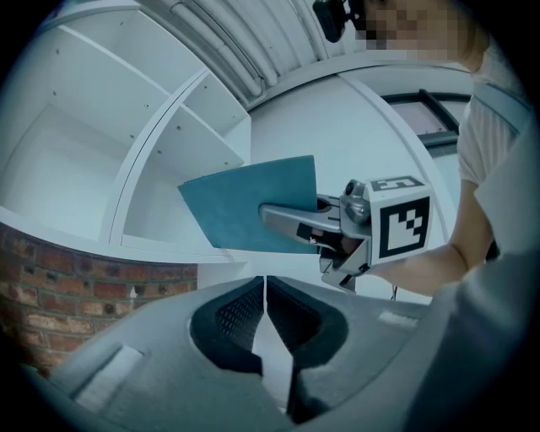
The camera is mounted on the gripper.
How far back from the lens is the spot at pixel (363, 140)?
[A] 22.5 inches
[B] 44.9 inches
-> A
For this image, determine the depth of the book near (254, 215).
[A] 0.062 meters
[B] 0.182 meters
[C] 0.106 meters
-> B
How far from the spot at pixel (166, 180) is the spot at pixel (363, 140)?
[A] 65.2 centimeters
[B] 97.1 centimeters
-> B
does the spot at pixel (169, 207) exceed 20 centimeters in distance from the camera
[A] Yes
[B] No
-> A
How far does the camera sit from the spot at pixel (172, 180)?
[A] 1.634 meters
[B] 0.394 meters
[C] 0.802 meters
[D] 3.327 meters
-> B
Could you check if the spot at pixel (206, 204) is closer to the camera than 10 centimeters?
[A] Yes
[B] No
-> B
